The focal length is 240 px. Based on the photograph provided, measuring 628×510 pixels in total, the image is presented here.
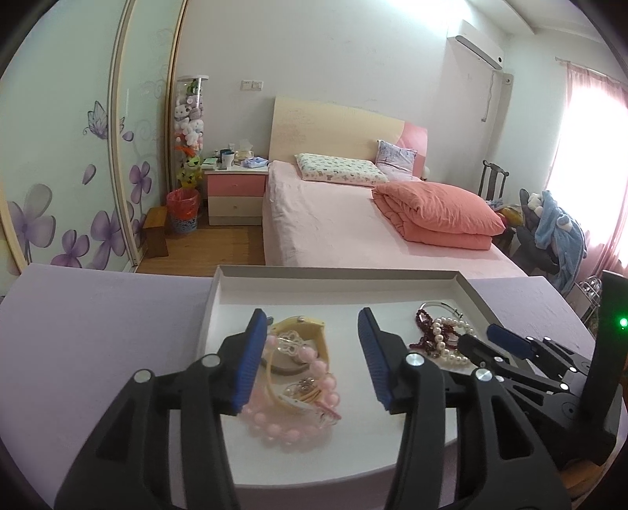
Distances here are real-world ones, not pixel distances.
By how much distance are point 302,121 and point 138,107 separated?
1.25 metres

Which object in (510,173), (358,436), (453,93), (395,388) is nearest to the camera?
(395,388)

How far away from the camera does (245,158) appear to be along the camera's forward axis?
1.71 metres

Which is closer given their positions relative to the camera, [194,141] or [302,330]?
[302,330]

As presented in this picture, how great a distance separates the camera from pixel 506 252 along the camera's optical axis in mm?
1916

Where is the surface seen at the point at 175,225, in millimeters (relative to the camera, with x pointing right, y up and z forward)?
(-998, 223, 1538)

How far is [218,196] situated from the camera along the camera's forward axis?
165.0 cm

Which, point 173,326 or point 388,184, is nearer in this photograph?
point 173,326

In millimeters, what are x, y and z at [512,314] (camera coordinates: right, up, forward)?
(334, -98, 291)

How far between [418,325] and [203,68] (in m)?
2.13

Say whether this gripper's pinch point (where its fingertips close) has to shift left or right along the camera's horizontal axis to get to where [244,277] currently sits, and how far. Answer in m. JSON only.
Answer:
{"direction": "left", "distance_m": 0.073}

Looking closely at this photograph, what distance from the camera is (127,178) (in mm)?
1040

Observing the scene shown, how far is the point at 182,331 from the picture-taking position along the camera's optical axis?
0.20m

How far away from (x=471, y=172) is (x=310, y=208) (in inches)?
94.85

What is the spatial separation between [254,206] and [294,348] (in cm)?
170.3

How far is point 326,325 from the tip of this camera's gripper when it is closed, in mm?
116

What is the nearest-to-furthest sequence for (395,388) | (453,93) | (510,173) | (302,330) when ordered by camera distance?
(395,388) < (302,330) < (453,93) < (510,173)

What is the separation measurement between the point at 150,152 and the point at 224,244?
2.908 ft

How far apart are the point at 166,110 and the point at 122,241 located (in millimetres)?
1088

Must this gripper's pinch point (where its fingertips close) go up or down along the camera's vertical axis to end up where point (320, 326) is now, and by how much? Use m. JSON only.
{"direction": "down", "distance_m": 0.024}

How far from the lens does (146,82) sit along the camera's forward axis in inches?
37.32

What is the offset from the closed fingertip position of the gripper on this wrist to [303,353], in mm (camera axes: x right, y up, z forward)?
(-7, -34, 31)

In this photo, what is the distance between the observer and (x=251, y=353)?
0.09m

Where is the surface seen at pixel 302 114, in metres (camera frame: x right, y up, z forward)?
(-0.084, 1.132, 1.689)

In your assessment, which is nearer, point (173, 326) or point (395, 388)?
point (395, 388)

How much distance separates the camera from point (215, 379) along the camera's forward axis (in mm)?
68

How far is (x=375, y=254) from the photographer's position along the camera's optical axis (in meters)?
0.97
